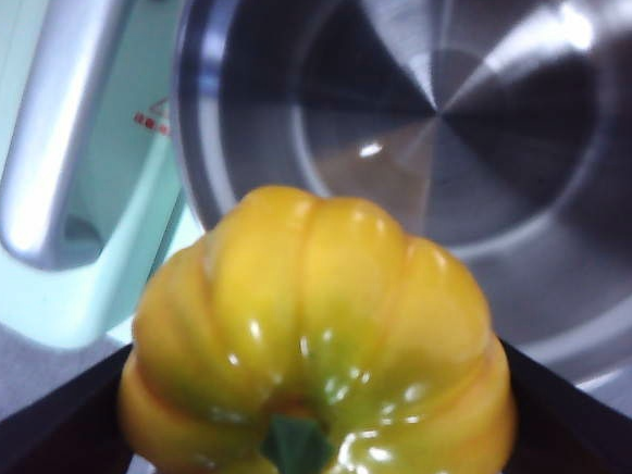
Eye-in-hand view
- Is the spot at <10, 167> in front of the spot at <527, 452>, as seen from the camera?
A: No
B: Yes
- A
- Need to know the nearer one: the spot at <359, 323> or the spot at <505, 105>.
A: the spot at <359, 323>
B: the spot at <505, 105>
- A
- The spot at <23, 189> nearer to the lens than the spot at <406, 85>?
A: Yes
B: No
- A
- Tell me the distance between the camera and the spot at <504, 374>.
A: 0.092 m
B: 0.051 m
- A
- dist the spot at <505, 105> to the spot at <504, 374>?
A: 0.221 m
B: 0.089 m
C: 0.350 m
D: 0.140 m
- D
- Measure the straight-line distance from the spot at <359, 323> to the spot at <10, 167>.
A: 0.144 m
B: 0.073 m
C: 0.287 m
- A
